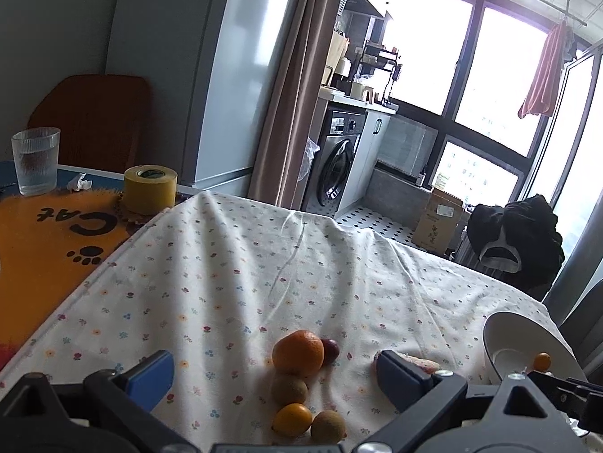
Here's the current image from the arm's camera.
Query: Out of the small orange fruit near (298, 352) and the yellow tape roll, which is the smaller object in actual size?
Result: The small orange fruit
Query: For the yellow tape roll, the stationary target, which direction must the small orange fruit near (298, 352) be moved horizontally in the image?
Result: Left
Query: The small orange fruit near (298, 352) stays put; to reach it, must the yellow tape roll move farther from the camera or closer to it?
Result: Closer
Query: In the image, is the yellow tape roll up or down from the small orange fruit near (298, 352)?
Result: Up
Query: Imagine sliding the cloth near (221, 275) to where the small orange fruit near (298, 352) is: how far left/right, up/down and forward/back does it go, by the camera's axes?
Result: Right: 78 mm, down: 60 mm and back: 106 mm
